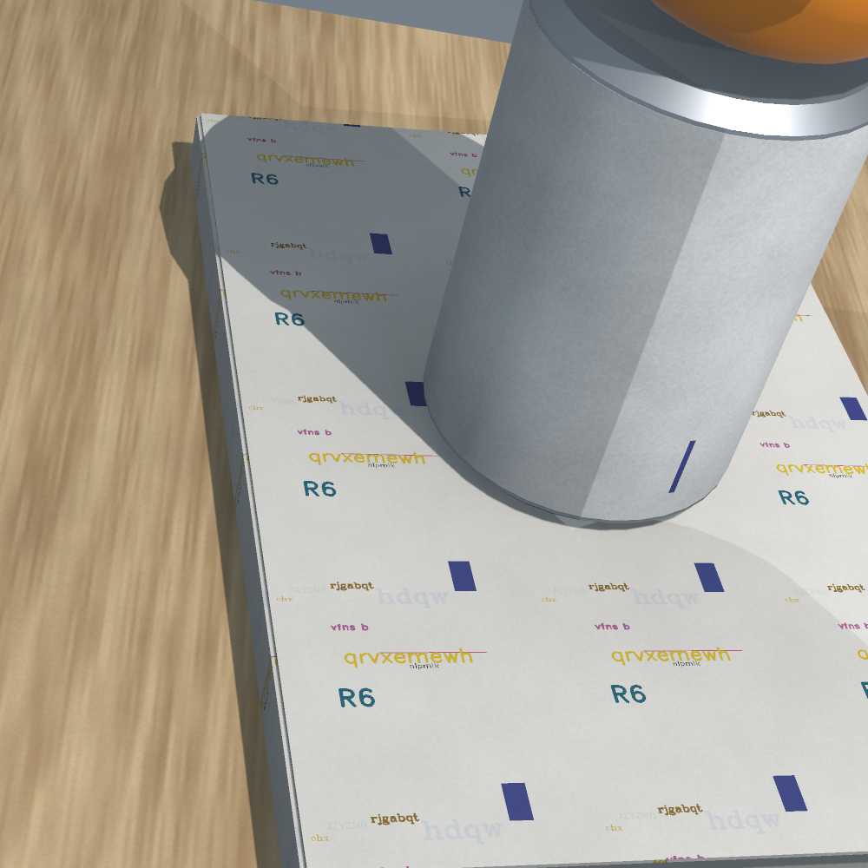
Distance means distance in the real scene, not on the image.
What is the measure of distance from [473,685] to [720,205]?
10.5cm

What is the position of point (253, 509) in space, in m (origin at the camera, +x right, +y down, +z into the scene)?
(-0.038, 0.016, 0.371)

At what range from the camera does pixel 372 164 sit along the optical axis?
471mm

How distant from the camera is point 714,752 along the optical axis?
347mm

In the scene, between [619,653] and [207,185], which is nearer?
[619,653]

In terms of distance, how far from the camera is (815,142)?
0.32 meters

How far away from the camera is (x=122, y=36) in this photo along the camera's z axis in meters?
0.52

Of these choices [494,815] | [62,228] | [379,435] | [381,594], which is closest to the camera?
[494,815]

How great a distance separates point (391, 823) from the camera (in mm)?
319

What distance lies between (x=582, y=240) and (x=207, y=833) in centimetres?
13.3

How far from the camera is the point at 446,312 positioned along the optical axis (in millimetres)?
384

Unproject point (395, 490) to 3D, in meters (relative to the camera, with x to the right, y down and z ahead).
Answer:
(-0.008, 0.012, 0.382)

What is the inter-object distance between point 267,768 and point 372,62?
267mm

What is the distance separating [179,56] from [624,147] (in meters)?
0.23

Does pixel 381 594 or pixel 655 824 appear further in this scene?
pixel 381 594

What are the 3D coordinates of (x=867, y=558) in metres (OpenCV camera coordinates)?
(0.098, 0.028, 0.397)

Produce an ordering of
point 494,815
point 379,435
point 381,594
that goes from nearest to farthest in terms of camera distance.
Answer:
point 494,815 < point 381,594 < point 379,435

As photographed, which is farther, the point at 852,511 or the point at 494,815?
the point at 852,511

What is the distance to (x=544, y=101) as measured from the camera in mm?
330

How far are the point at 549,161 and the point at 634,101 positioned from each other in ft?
0.08

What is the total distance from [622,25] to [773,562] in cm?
13.0

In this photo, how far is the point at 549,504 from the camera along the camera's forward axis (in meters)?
0.38

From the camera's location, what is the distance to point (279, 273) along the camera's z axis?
1.406 ft
